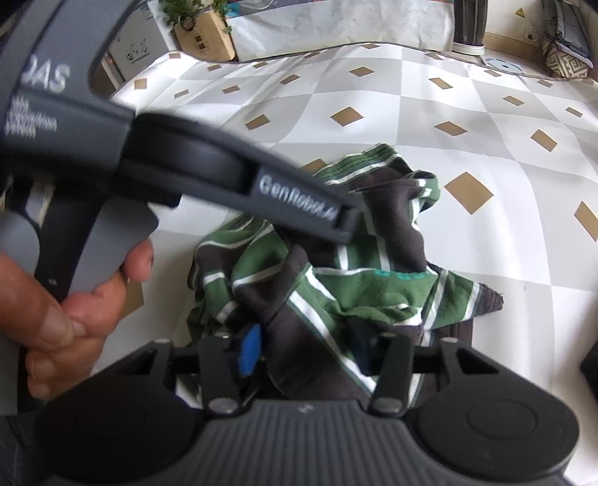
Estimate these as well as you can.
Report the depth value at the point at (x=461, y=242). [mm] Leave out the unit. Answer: 223
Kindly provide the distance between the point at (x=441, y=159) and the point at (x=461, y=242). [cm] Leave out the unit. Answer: 11.9
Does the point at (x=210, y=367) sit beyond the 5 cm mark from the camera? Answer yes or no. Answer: yes
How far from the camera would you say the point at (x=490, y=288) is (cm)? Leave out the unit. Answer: 18.2
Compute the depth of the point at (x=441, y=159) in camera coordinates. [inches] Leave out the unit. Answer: 11.2
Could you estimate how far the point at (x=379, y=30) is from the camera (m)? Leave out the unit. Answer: 1.046
